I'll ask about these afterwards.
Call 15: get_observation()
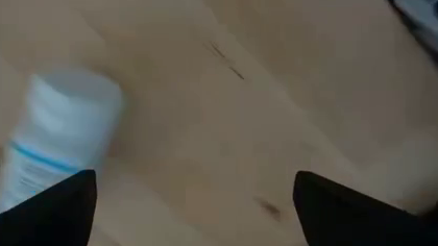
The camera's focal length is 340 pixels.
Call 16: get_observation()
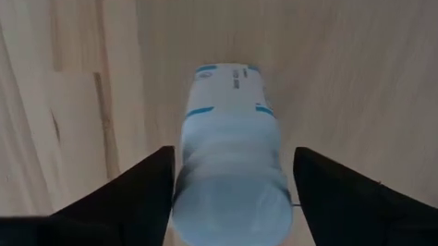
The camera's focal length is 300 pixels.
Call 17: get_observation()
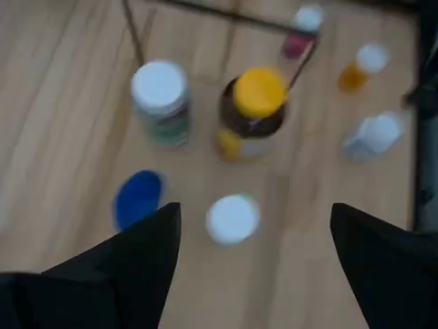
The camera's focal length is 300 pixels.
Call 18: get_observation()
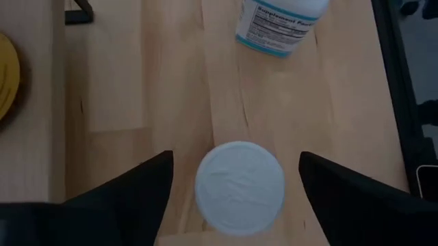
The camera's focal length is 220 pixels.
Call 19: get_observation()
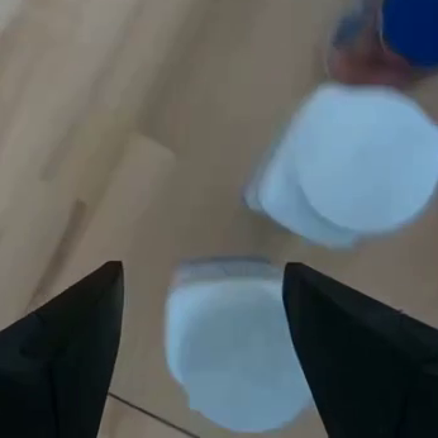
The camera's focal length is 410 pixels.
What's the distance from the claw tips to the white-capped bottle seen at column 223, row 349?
2 cm.

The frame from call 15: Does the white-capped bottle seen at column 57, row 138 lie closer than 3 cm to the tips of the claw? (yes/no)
No.

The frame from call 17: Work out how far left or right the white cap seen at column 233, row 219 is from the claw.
Left 1 cm.

